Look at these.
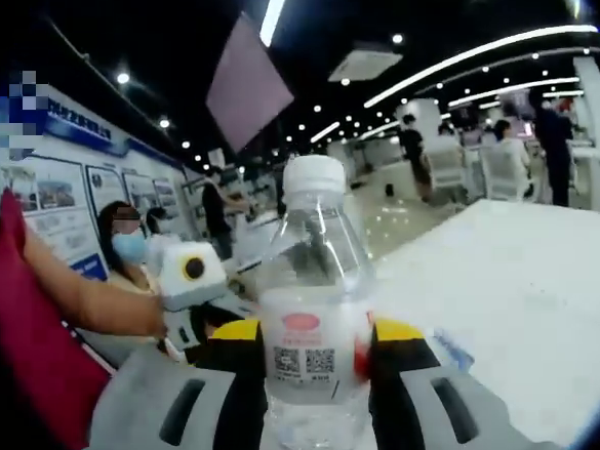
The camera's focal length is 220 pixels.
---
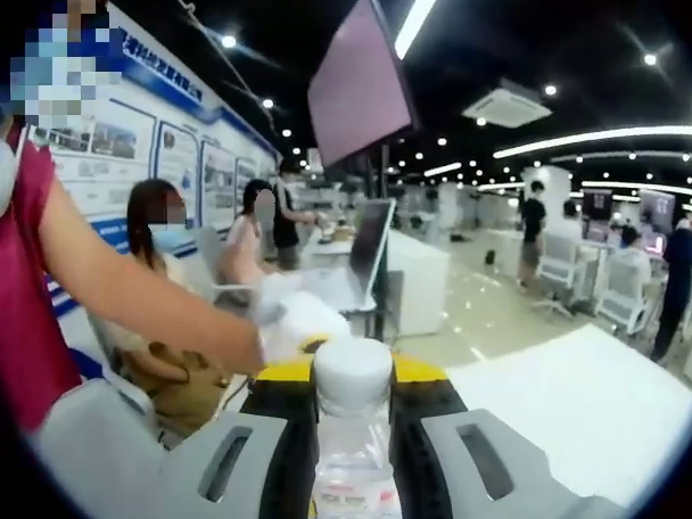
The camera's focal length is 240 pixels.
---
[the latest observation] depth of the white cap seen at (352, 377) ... 9 cm
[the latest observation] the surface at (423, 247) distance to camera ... 213 cm
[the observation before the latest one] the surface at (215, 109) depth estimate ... 85 cm
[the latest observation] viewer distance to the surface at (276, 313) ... 19 cm
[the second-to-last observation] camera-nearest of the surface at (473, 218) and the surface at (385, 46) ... the surface at (473, 218)
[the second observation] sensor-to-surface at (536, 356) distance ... 47 cm
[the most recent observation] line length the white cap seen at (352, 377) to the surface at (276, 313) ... 11 cm
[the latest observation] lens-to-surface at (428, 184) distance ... 502 cm
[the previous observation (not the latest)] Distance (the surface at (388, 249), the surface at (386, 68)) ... 282 cm
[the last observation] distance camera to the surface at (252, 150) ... 358 cm
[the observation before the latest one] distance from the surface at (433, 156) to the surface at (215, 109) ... 268 cm
